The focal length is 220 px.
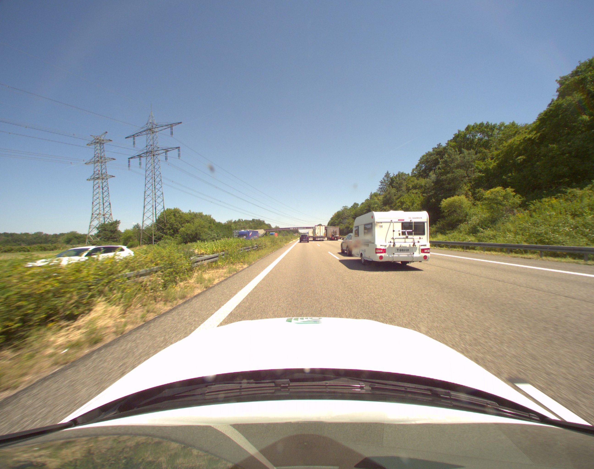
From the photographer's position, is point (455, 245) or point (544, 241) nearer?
point (544, 241)

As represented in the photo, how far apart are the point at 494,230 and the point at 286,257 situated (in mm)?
19019

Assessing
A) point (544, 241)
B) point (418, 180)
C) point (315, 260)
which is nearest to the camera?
point (315, 260)

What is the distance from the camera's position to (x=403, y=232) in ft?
26.5

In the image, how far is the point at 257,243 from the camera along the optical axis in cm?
1989

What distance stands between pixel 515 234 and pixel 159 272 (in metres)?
23.8

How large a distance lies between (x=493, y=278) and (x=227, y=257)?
1063 centimetres

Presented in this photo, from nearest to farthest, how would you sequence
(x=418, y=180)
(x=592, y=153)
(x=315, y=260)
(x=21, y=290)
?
(x=21, y=290), (x=315, y=260), (x=592, y=153), (x=418, y=180)

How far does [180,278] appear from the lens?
6.74 meters

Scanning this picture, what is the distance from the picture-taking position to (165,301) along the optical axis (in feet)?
16.5

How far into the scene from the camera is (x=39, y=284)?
3339 mm

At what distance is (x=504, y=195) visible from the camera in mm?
20802

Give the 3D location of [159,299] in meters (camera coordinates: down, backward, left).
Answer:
(1.53, -5.20, 3.31)

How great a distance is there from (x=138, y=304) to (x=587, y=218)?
77.6ft

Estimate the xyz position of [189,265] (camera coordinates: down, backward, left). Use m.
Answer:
(1.06, -7.30, 3.66)

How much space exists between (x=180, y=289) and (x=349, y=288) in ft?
14.8

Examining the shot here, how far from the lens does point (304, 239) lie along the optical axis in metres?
45.1

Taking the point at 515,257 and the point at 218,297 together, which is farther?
the point at 515,257

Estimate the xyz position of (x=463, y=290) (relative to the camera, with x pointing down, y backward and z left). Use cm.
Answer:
(148, -587, -430)

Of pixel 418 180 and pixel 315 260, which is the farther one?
pixel 418 180

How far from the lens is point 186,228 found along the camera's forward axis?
206 feet

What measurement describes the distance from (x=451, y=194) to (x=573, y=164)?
37.6 feet

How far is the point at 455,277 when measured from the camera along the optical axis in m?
7.55
